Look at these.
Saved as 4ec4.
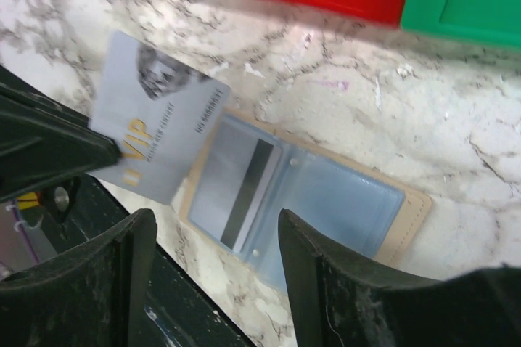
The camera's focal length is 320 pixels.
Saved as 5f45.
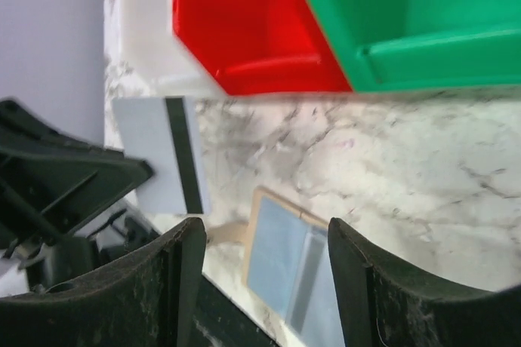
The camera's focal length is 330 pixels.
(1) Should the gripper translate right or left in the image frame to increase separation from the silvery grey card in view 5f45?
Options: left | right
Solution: right
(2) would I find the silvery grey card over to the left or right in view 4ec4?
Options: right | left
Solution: left
